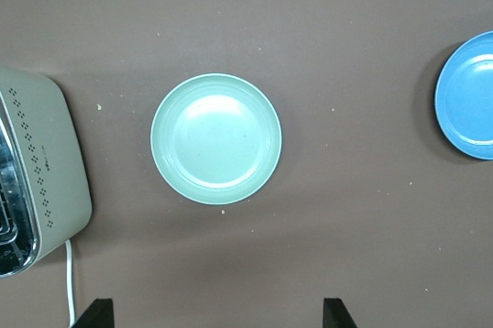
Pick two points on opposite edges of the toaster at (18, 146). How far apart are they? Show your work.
Actual size ≈ 24.5 cm
Opposite edges: (18, 70), (18, 272)
Size in the image = 272 − 70 = 202 px
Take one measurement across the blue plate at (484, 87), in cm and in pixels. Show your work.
Actual size ≈ 19.4 cm
Opposite edges: (483, 33), (483, 158)
Size in the image = 158 − 33 = 125 px
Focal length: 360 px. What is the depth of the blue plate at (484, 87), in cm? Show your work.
Depth = focal length × actual size ÷ size in the image = 360 × 19.4 ÷ 125 = 55.9 cm
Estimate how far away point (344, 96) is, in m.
0.562
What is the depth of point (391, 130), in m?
0.573
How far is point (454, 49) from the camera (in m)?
0.558
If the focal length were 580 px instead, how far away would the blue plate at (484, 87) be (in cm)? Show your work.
Depth = focal length × actual size ÷ size in the image = 580 × 19.4 ÷ 125 = 90.0 cm
